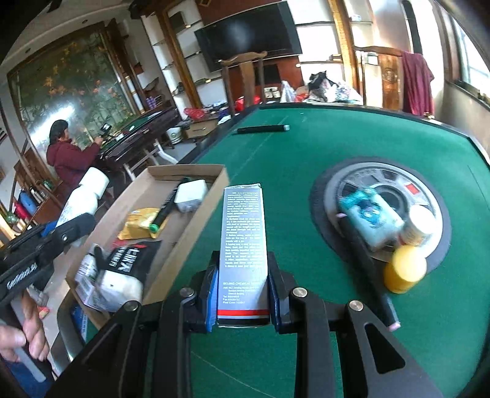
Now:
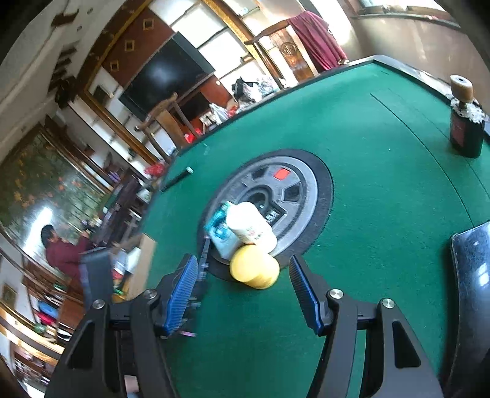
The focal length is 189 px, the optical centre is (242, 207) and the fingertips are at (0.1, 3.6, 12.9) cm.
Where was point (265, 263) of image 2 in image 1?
[423, 269]
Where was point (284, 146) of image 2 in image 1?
[406, 164]
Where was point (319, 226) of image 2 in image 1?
[444, 251]
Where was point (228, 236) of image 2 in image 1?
[381, 224]
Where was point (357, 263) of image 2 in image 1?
[463, 290]
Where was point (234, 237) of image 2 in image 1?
[389, 227]
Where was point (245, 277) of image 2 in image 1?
[411, 277]
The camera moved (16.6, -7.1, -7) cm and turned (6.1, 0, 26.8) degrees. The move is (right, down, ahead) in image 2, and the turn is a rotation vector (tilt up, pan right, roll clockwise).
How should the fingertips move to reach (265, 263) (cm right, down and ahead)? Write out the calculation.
Match in image 1: (423, 269)
Lens distortion: too large to triangulate
Depth by eye ~ 17.8 cm
Right of the camera ~ 2.3 cm
Down from the camera ~ 5.5 cm
From the fingertips = (right, down, depth) - fingertips = (2.3, 5.5, 17.8) - (0.1, 3.6, 12.9) = (2.2, 1.9, 4.9) cm
Between the fingers? no
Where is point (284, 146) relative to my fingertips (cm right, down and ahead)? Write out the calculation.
Match in image 1: (406, 164)
Lens distortion: too large to triangulate
Depth by eye ~ 32.2 cm
Right of the camera ~ 7.5 cm
Down from the camera ~ -11.0 cm
From the fingertips = (right, down, depth) - fingertips = (7.5, -11.0, 32.2) - (0.1, 3.6, 12.9) = (7.4, -14.6, 19.3) cm
Between the fingers? no
